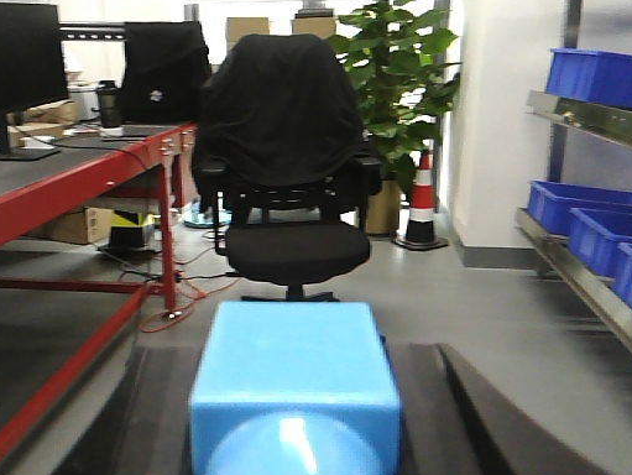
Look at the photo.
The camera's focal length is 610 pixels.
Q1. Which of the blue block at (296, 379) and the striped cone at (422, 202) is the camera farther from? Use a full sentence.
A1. When the blue block at (296, 379) and the striped cone at (422, 202) are compared by camera distance, the farther is the striped cone.

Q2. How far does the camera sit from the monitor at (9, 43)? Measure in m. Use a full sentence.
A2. From where the picture was taken, the monitor at (9, 43) is about 1.76 meters away.

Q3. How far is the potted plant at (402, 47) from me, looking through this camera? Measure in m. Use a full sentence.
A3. The camera is separated from the potted plant at (402, 47) by 3.10 meters.

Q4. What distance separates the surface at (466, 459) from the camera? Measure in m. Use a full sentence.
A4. From where the picture was taken, the surface at (466, 459) is about 0.08 meters away.

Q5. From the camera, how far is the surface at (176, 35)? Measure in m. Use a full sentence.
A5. In camera coordinates, the surface at (176, 35) has a depth of 2.41 meters.

